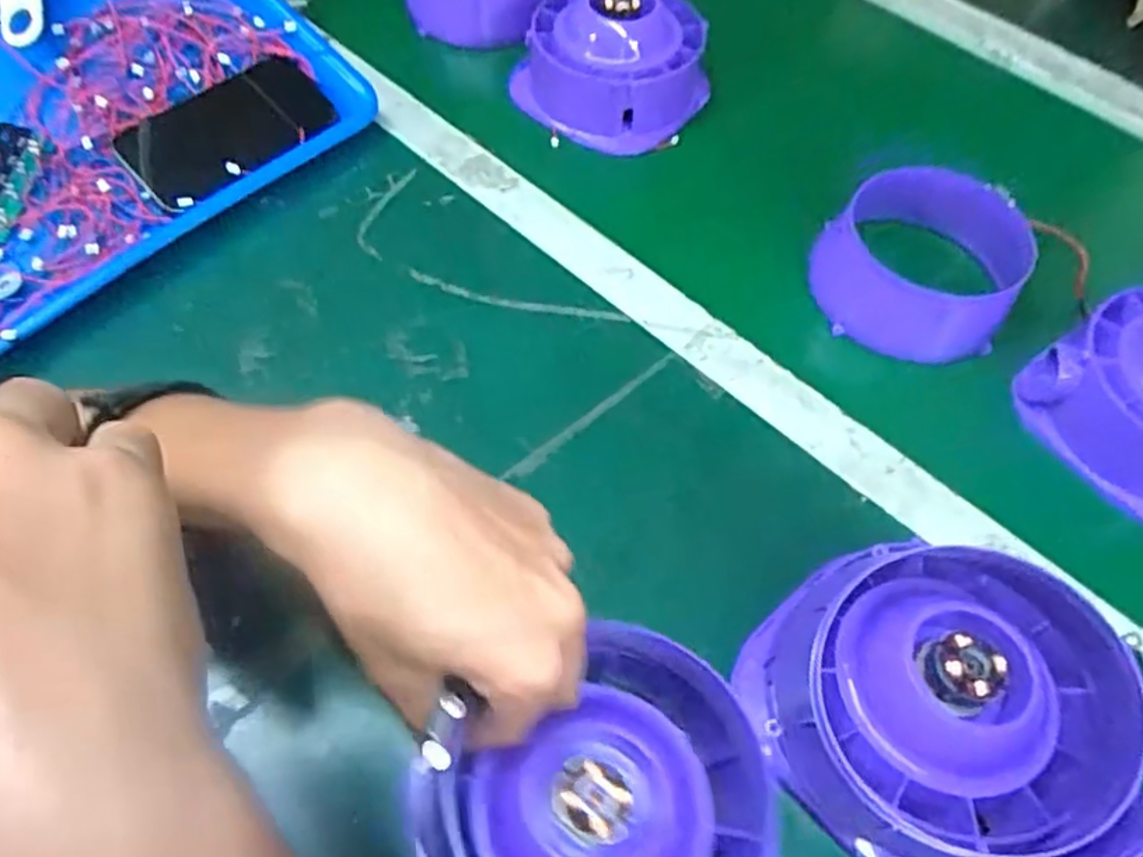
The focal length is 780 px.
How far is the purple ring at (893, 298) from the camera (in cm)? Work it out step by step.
Opposite edges: (807, 267), (1035, 267)
Real span across the view ≈ 14.8 cm
Span in the image = 1035 - 807 = 228 px
Distance = focal length × real span / span in the image = 780 × 14.8 / 228 = 50.6 cm
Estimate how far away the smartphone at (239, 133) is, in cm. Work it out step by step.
Opposite edges: (138, 177), (317, 83)
Real span across the view ≈ 13.8 cm
Span in the image = √((317 - 138)² + (177 - 83)²) = 202 px
Distance = focal length × real span / span in the image = 780 × 13.8 / 202 = 53.3 cm
